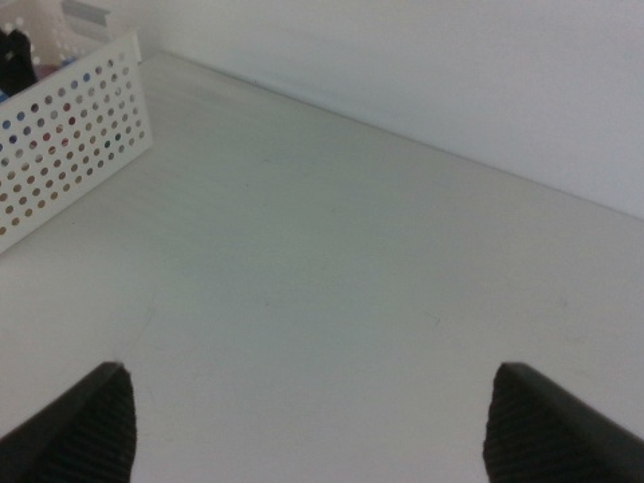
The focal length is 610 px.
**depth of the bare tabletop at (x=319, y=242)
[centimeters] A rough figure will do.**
From the viewpoint of this photo, the bare tabletop at (x=319, y=242) is 59 centimeters away.

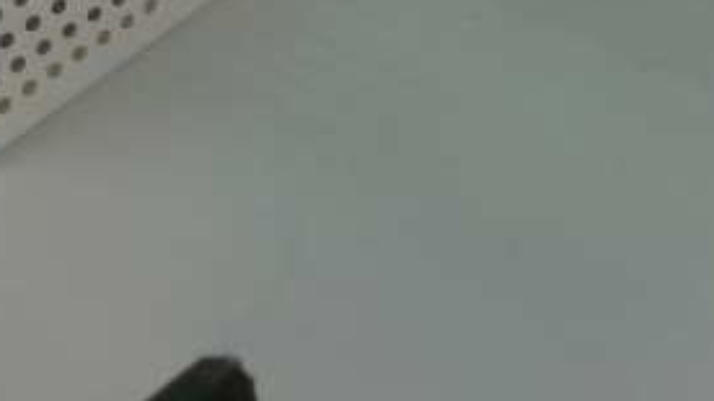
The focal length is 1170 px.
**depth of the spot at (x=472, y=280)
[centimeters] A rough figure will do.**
From the viewpoint of this photo, the spot at (x=472, y=280) is 53 centimeters away.

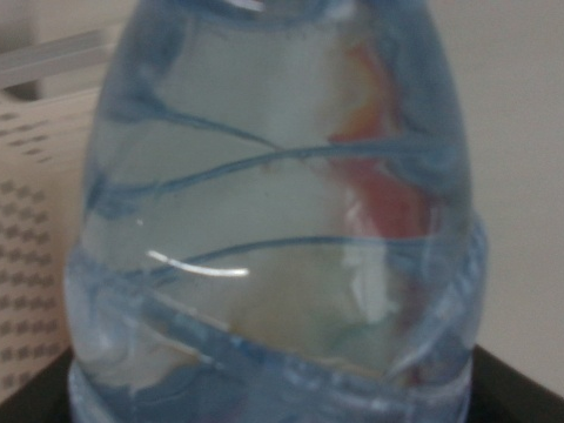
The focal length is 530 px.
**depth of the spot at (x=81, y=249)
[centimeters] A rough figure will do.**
From the viewpoint of this photo, the spot at (x=81, y=249) is 26 centimeters away.

